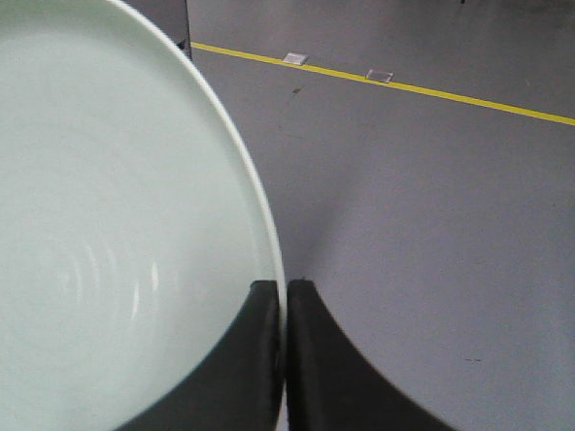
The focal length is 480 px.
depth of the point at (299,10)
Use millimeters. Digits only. 3007
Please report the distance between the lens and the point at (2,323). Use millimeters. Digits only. 154
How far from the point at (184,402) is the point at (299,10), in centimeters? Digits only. 323.0
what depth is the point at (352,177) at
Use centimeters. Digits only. 174.8
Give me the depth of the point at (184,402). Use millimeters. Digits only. 68
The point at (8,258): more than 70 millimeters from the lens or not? yes
